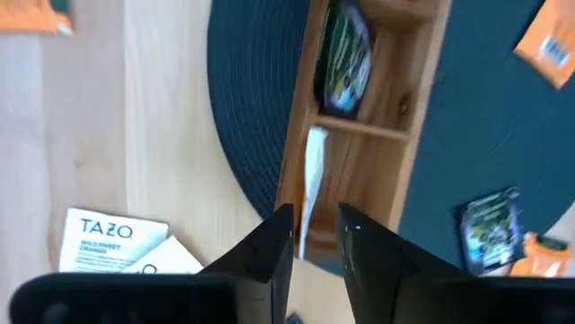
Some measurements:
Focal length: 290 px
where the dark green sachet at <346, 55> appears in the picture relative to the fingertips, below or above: Above.
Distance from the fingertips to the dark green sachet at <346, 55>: 11.1cm.
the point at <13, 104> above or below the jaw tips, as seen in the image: Above.
